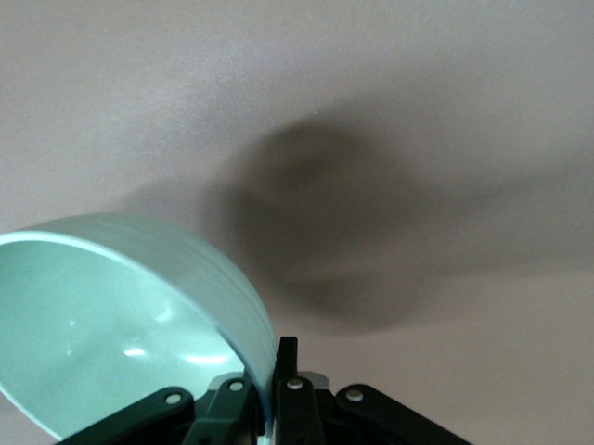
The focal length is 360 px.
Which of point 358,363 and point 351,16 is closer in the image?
point 351,16

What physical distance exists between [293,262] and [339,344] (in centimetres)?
6.8

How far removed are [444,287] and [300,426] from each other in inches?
5.40

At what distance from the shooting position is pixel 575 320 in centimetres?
18.7

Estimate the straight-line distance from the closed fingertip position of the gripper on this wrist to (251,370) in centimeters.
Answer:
5.1

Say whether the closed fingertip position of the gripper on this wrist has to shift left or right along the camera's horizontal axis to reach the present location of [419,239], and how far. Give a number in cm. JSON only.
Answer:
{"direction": "right", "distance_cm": 7.4}

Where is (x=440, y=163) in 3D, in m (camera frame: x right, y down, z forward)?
(0.067, -0.028, 0.169)

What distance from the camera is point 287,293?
0.234 m

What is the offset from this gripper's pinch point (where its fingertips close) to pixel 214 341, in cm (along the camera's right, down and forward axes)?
(-3.2, -0.1, 1.6)

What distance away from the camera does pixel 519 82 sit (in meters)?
0.145

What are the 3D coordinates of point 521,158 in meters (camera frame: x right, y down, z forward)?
(0.098, -0.029, 0.158)

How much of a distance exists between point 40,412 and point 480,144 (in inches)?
8.68

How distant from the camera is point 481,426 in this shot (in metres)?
0.242

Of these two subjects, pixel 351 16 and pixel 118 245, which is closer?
pixel 118 245

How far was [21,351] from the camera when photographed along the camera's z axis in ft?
0.475

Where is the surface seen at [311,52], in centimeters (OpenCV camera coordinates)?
(0.5, -7.8, 16.2)

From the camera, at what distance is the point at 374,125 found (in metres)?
0.170

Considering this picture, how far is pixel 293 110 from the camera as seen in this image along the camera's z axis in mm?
177

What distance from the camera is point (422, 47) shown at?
0.489 feet

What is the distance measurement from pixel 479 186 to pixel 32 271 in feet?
0.644

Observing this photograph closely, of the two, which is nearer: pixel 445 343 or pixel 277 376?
pixel 277 376

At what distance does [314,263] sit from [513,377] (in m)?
0.140

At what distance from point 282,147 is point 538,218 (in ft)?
0.422

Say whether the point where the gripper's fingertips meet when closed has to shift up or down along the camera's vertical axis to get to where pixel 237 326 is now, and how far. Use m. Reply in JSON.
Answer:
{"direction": "up", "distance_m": 0.028}

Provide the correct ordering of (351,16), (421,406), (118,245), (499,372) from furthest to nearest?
(421,406) → (499,372) → (351,16) → (118,245)

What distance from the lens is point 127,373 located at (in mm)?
174

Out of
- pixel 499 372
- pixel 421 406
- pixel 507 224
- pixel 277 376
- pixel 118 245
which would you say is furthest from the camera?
pixel 421 406
